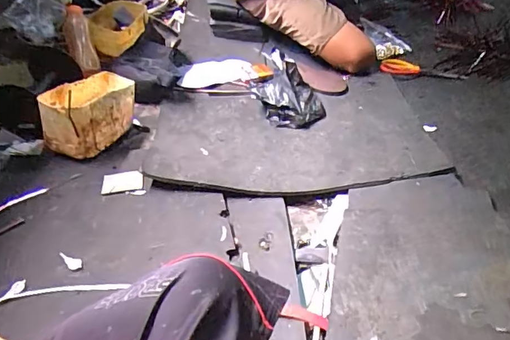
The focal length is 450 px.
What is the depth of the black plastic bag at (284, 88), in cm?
112.3
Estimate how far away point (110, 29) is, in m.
1.203
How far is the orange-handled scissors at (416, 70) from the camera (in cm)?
127.8
